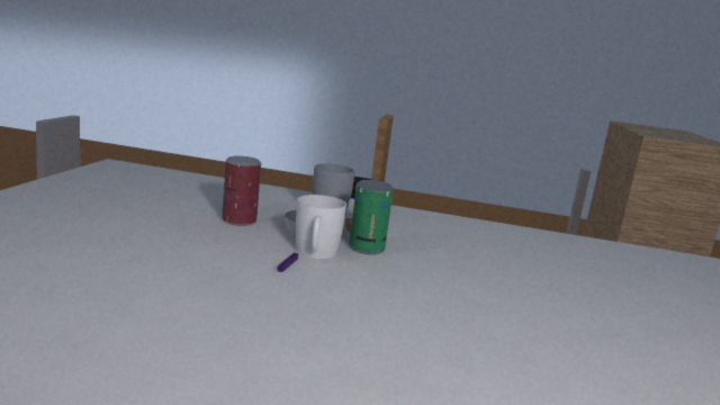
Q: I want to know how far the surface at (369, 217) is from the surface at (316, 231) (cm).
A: 11.6
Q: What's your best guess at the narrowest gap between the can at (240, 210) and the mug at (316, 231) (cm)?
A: 12.1
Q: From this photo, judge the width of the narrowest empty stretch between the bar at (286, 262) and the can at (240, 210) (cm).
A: 16.8
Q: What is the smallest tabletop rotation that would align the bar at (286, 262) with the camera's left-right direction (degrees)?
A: 74
